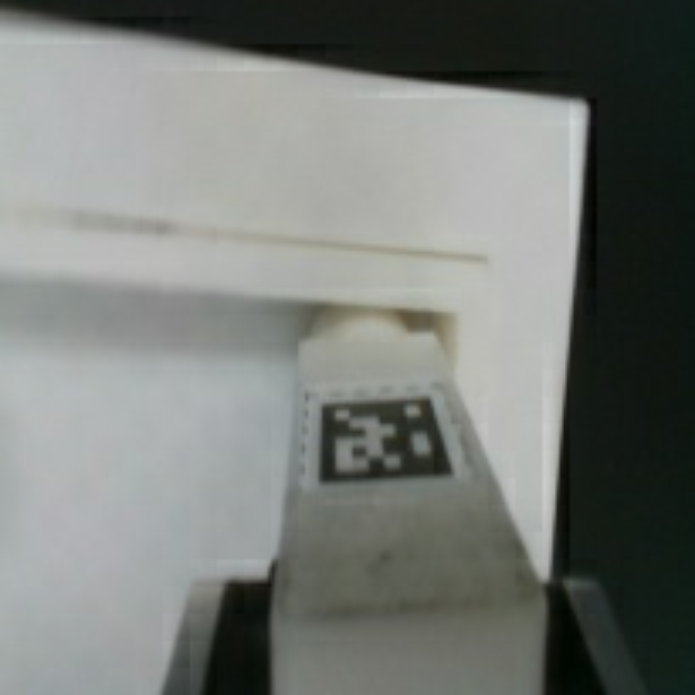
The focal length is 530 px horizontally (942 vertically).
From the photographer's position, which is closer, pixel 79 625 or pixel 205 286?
pixel 205 286

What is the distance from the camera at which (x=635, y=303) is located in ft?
0.505

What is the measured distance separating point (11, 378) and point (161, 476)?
4.0cm

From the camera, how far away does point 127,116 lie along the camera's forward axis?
11.1 cm

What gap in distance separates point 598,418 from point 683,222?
3.9 centimetres

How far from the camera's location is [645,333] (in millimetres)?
156

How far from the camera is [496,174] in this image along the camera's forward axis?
117 mm

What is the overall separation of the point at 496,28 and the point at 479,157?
3.5 cm

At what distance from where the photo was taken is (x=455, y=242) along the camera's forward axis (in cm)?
11.9

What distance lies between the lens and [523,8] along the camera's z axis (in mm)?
140

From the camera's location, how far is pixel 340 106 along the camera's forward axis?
4.45 inches

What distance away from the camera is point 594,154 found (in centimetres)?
14.7

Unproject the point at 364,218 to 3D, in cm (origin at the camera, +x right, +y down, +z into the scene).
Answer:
(0.4, -1.6, 11.7)

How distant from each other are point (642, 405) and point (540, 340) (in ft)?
0.187

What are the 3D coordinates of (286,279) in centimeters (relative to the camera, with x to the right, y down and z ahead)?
(-1.3, -0.8, 11.8)

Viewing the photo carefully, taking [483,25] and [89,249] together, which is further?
[483,25]

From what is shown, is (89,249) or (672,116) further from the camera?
(672,116)
